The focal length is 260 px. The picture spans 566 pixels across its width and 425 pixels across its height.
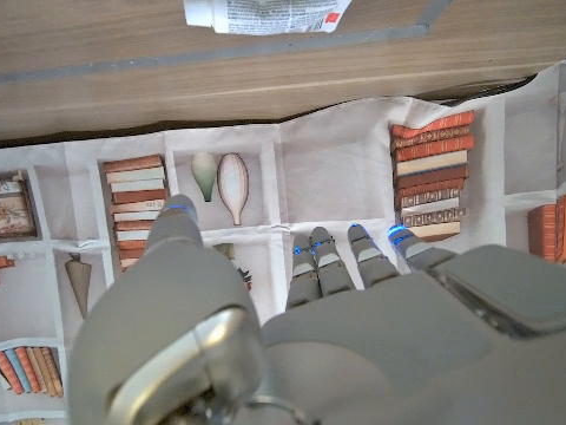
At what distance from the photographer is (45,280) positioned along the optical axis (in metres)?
0.54

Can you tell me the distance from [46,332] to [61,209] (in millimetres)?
259

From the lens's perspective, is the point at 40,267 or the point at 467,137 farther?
the point at 40,267

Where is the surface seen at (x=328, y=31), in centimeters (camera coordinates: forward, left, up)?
(23.2, -3.8, 14.2)

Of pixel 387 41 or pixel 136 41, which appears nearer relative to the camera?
pixel 136 41

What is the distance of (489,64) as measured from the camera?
34.6 cm

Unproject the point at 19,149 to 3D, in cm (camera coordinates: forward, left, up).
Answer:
(50.4, 52.5, 11.5)

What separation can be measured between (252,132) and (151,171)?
7.99 inches

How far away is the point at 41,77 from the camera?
292 mm

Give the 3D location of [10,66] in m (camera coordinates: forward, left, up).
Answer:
(0.266, 0.283, 0.138)

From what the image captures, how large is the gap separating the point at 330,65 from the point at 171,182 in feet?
1.07

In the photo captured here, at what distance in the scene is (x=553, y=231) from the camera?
44.3 centimetres

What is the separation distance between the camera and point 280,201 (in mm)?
504

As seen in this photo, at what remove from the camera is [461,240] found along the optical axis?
48.9 cm

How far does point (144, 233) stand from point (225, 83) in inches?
12.63

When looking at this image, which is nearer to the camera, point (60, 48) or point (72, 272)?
point (60, 48)

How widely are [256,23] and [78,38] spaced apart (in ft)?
0.55

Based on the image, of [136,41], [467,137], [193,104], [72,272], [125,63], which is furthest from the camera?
[72,272]

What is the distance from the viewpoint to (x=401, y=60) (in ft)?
1.04

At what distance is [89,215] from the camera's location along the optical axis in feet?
1.66

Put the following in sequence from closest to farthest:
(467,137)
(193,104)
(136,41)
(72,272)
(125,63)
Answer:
(136,41) → (125,63) → (193,104) → (467,137) → (72,272)

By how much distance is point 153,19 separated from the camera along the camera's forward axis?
0.710 ft

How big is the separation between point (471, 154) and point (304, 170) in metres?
0.29
